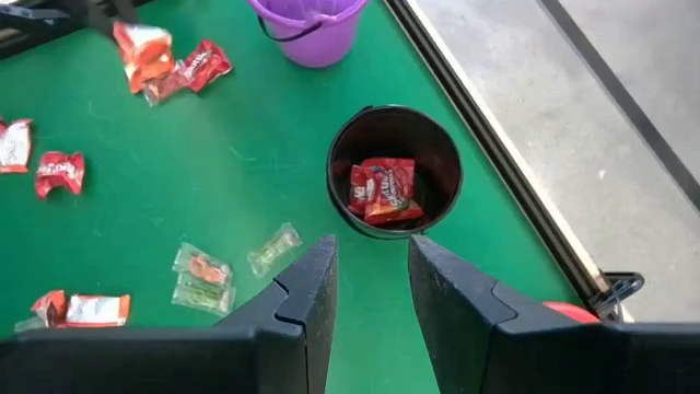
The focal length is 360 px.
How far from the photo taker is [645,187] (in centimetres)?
138.9

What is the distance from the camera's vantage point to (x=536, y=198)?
48.3 cm

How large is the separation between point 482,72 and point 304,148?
1.266 metres

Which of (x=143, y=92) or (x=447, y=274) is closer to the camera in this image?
(x=447, y=274)

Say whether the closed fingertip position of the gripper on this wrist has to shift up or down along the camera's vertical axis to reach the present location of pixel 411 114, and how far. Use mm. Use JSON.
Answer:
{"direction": "up", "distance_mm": 109}

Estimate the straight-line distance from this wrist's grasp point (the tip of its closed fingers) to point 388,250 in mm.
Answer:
373

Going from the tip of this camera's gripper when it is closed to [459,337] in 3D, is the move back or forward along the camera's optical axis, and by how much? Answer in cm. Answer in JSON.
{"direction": "back", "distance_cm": 3.7}

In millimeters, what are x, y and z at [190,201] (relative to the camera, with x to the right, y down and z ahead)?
(-216, 10, 489)

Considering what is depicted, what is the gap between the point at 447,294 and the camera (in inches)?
3.02

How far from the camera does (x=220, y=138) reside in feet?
1.688

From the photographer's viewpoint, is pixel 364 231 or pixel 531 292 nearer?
pixel 364 231

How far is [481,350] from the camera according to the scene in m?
0.063

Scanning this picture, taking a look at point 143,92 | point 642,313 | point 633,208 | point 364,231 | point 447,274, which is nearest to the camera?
point 447,274

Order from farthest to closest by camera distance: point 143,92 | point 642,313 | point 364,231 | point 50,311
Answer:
point 642,313, point 143,92, point 50,311, point 364,231

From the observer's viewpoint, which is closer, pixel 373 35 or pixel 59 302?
pixel 59 302

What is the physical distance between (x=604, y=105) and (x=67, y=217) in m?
1.818

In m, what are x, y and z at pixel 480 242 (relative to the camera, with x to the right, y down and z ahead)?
(0.179, 0.065, 0.480)

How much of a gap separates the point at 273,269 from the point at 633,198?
1515 millimetres

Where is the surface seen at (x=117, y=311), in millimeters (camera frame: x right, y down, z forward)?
(-286, 145, 438)

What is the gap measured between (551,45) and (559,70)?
129 millimetres

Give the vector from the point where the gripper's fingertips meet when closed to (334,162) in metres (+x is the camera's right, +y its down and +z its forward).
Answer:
(-0.026, -0.055, 0.295)

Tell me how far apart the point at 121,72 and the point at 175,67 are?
8.9 centimetres

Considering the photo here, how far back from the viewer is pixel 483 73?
1.509m

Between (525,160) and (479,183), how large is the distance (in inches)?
41.22

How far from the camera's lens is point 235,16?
0.569m

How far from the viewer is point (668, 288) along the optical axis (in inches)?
50.64

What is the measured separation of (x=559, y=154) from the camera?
1.415 m
